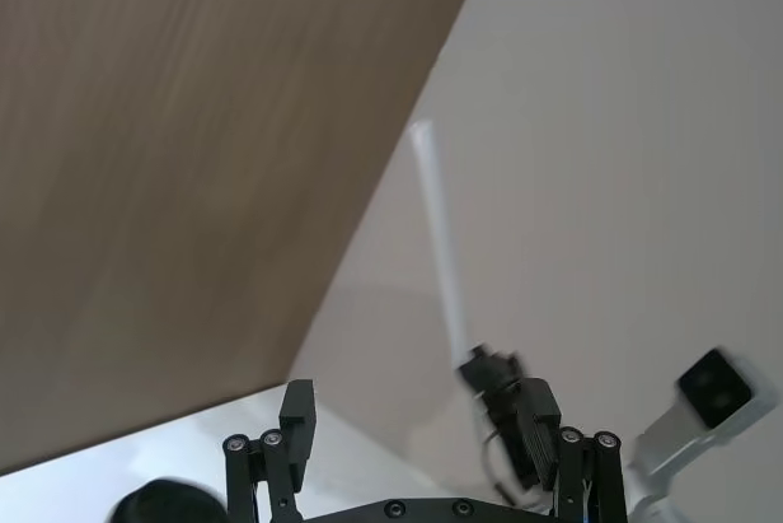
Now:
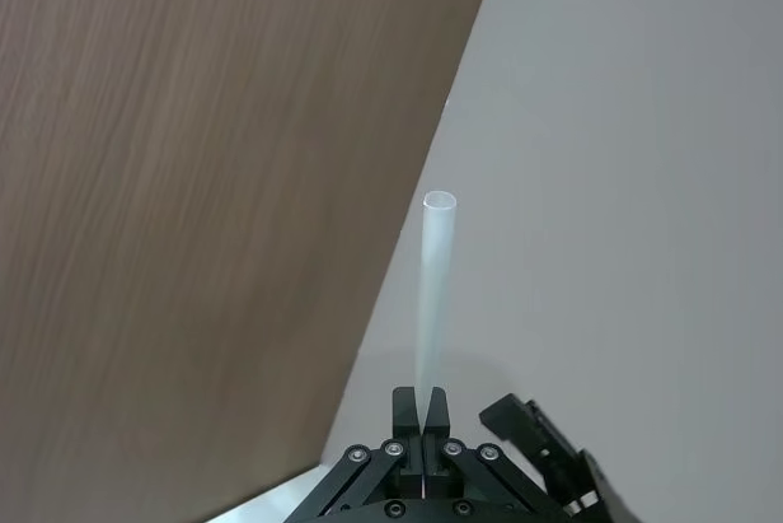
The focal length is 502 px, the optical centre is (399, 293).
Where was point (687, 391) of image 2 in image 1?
[611, 340]
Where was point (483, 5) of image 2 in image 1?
out of view
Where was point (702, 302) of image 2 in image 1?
[634, 265]
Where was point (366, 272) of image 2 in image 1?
[346, 210]
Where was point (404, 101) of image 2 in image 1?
[398, 54]
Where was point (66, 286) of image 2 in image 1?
[99, 186]
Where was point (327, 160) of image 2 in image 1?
[323, 102]
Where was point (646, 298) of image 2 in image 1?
[589, 258]
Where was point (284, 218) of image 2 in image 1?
[281, 150]
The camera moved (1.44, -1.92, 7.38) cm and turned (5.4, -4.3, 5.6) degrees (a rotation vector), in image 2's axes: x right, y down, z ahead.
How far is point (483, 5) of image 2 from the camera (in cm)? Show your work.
In image 1: out of view, so can't triangulate
Depth ≈ 66.5 cm
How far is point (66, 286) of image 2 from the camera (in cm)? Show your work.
In image 1: (99, 186)
Lens distortion: small
Corrected for the turn = (99, 186) rotated by (-5.4, 4.3, -5.6) degrees = (145, 264)
Shift in x = 145 − 66 = 79 px
Pixels from centre = 145 − 399 = -254 px
Depth = (focal length × move right − pixels from centre × move ahead) / shift = (502 × 1.44 − (-254) × 7.38) / 79 = (722.88 − (-1874.52)) / 79 = 2597.4 / 79 = 32.9 cm
